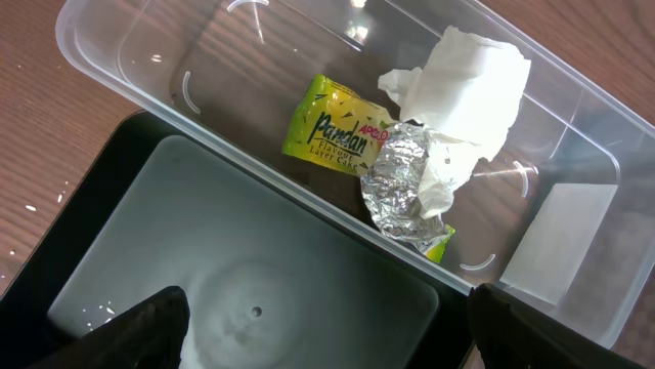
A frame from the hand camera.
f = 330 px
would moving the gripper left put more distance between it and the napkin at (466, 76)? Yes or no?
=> Yes
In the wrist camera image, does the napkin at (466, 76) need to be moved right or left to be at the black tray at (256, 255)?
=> Left
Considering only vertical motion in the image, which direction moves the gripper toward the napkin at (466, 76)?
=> Up
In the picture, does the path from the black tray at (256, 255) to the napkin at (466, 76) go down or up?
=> Up
